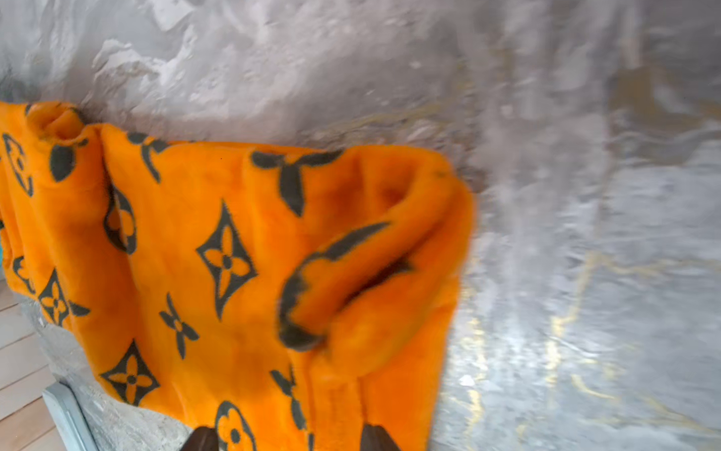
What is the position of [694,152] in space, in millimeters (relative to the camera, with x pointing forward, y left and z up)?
(121, -94, 19)

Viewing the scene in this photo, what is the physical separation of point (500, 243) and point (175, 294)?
8.80 inches

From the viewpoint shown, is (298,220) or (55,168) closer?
(298,220)

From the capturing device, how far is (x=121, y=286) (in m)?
0.26

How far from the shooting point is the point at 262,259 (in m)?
0.18

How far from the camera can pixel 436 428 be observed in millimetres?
185

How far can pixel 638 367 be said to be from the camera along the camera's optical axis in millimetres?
141

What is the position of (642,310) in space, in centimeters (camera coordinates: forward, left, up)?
(13.6, -9.4, -2.8)

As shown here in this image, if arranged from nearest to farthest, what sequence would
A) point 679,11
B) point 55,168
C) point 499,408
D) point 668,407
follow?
point 679,11
point 668,407
point 499,408
point 55,168

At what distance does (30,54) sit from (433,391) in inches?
16.37

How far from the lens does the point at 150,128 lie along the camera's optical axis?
22.1cm

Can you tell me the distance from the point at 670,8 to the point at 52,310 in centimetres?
51.2

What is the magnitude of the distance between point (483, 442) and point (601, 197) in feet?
0.39

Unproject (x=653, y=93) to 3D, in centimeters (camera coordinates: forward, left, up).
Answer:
(12.1, -8.3, 3.5)

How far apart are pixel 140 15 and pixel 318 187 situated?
16.8 cm

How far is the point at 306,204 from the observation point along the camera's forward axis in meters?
0.15

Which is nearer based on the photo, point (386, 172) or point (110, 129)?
point (386, 172)

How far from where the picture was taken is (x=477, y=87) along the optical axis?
13.7 cm

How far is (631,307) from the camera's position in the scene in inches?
5.37

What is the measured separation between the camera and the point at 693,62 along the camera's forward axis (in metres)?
0.12

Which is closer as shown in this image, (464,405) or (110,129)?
(464,405)

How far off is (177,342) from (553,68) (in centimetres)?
28.9

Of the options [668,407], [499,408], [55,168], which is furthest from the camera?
[55,168]
